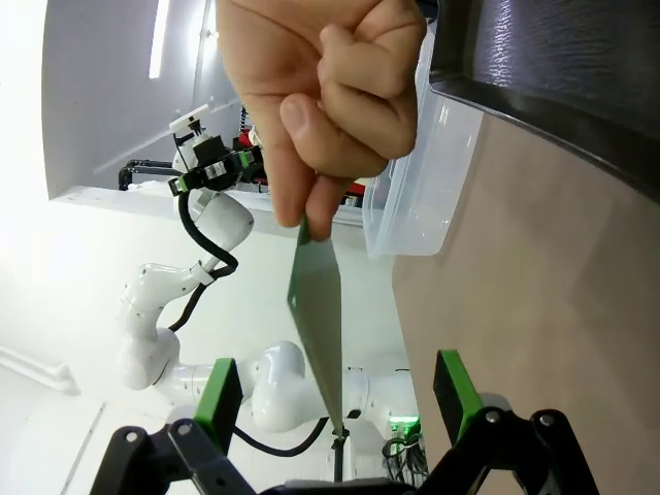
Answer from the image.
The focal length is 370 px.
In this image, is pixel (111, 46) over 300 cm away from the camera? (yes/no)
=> no
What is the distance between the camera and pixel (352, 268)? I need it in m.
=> 1.857 m
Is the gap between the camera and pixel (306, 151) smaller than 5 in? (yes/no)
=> no
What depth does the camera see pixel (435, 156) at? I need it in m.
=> 0.443 m
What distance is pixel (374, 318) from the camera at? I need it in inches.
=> 78.1 in
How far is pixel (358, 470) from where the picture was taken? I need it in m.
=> 1.139 m
